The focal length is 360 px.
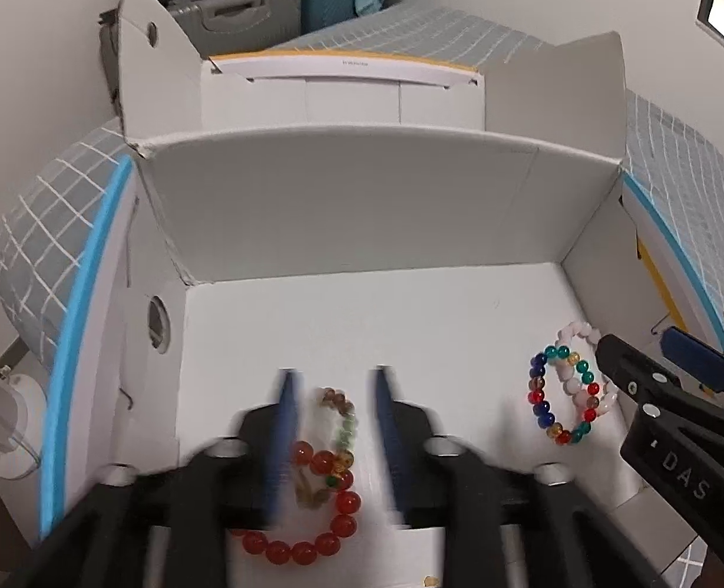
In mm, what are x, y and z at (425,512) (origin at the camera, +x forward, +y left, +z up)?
(65, -14, -46)

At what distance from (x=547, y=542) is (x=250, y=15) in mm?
884

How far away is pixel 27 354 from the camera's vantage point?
0.684m

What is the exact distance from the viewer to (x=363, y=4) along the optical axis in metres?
0.833

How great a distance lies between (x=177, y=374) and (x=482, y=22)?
1222 mm

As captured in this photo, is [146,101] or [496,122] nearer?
[146,101]

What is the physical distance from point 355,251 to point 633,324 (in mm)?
223

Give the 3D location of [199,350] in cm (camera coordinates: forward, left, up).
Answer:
(21.7, 10.5, -3.7)

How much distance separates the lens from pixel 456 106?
1.296 feet

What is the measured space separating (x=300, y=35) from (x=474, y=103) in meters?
0.649

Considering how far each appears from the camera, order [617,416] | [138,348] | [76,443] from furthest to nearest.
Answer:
[617,416], [138,348], [76,443]

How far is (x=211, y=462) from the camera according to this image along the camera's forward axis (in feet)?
0.225

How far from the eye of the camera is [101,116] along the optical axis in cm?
62.9

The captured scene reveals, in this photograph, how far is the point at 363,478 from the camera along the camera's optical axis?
18.6 centimetres

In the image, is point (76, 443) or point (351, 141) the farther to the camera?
point (351, 141)

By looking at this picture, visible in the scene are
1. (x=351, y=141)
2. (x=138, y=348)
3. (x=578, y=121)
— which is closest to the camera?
(x=138, y=348)

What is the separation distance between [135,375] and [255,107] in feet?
1.041

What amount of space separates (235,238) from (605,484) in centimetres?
31.1

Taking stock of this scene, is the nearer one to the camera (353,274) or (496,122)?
(353,274)

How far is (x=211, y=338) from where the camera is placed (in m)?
0.222

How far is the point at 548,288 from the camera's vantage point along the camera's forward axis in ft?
0.939

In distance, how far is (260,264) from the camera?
0.240 m

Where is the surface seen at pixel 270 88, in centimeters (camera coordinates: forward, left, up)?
(34.2, 9.7, 22.6)
